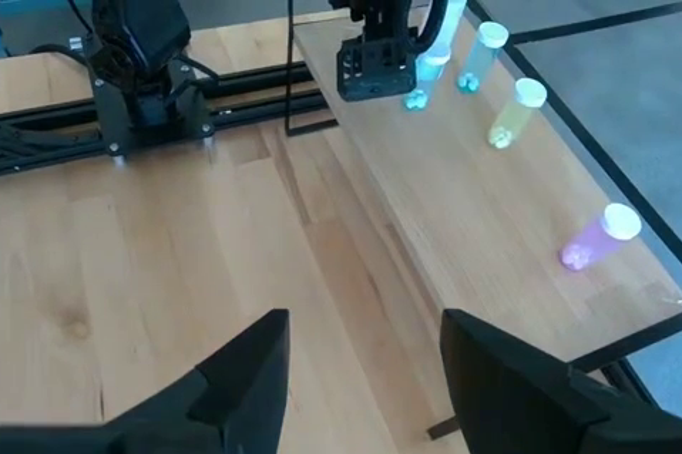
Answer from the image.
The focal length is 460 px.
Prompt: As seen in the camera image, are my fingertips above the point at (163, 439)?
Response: yes

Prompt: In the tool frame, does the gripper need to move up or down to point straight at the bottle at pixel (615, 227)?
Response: down

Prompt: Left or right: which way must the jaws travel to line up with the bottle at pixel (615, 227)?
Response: right

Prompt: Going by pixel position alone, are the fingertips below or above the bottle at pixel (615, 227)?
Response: below

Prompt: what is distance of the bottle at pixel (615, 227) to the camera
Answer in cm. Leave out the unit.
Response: 31.0

